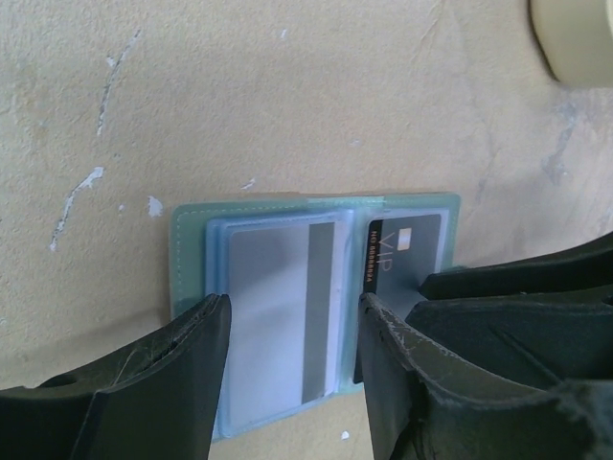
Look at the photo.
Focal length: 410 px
Which of point (73, 96) and point (240, 276) is at the front, depth-wise? Answer in JSON.
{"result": "point (73, 96)"}
From this vantage point, how far off is point (328, 71)? Use millimeters. Roughly is fine. Answer in JSON.
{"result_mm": 172}
Point (417, 211) further away than point (220, 321)? Answer in JSON.
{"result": true}
Figure out whether point (235, 352) or point (197, 440) is nearer the camera. Answer in JSON.
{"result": "point (197, 440)"}
How far does point (73, 96) sit from point (220, 321)? Use millimeters. Roughly is fine. Answer in JSON.
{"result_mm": 82}
Could you work out the distance between point (240, 276) and point (417, 211)? Use millimeters. Roughly is fine. Answer in JSON.
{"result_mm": 99}
Estimate the real-world distance between point (235, 352) and point (328, 71). Use millimeters. Roughly is fine. Answer in JSON.
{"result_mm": 121}
